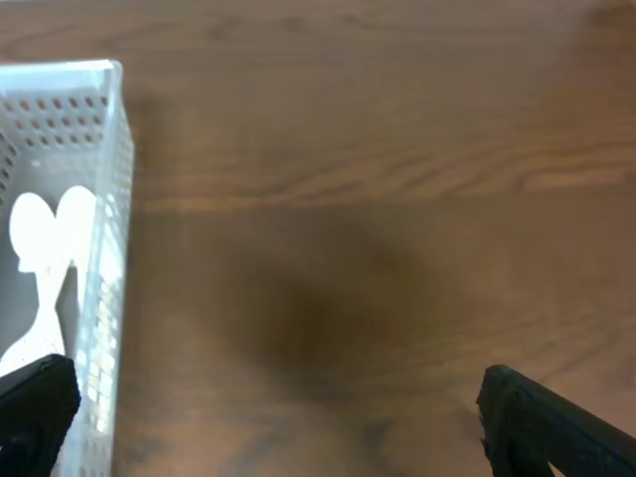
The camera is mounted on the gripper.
(1) Which object lies further away from the lens, point column 113, row 326 or point column 522, row 162?
Solution: point column 522, row 162
(2) Is point column 251, row 444 less than 10 cm away from where the picture was taken? Yes or no?
Solution: no
(3) whats closer to the camera point column 123, row 367 or point column 304, row 229
Solution: point column 123, row 367
(4) 20 cm: is point column 583, row 269 farther than that from the camera? Yes or no?
Solution: yes
(5) Measure how far point column 583, row 269 and point column 304, row 229 are from each other. Give it in centimetres.
Solution: 23.5 cm
(6) Camera distance of point column 212, row 289? Give it in centimetres.
Solution: 33.1 cm
